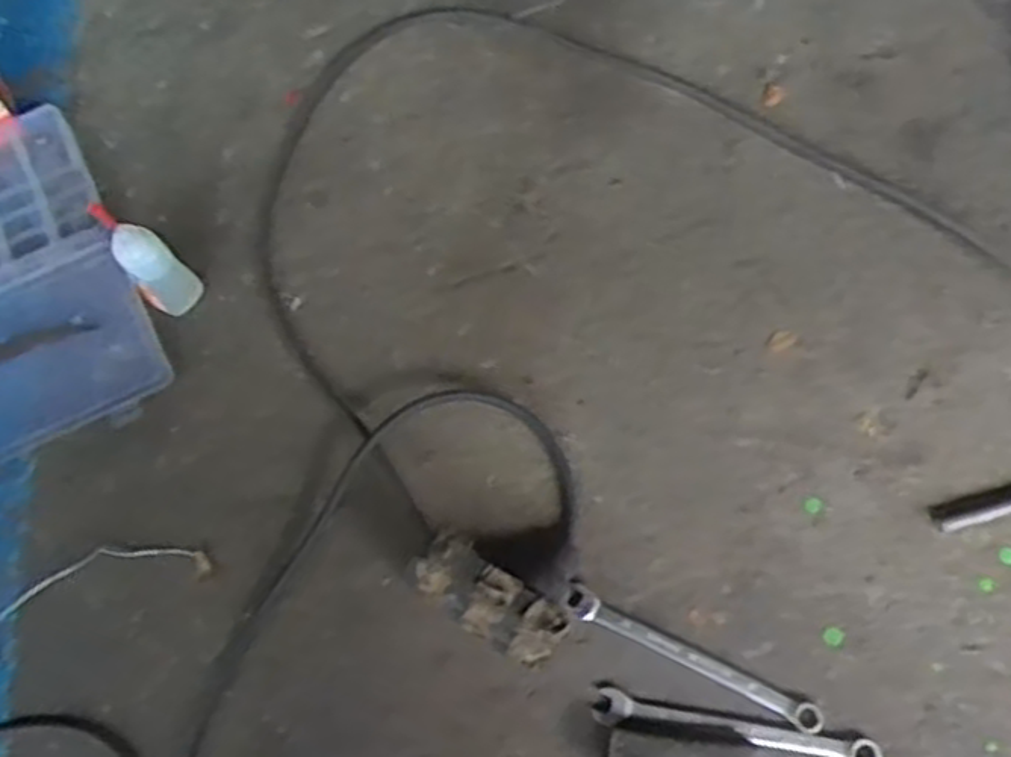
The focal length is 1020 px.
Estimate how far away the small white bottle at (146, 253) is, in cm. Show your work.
Edge pixels: (89, 204), (192, 309)
Real size parallel to the image plane ≈ 9.0 cm
Size in the image = √((192 - 89)² + (309 - 204)²) = 147 px
Distance = focal length × real size / size in the image = 1020 × 9.0 / 147 = 62.4 cm
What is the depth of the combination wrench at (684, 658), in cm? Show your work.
Edge pixels: (568, 596), (824, 725)
Real size parallel to the image plane ≈ 16.5 cm
Size in the image = √((824 - 568)² + (725 - 596)²) = 287 px
Distance = focal length × real size / size in the image = 1020 × 16.5 / 287 = 58.6 cm
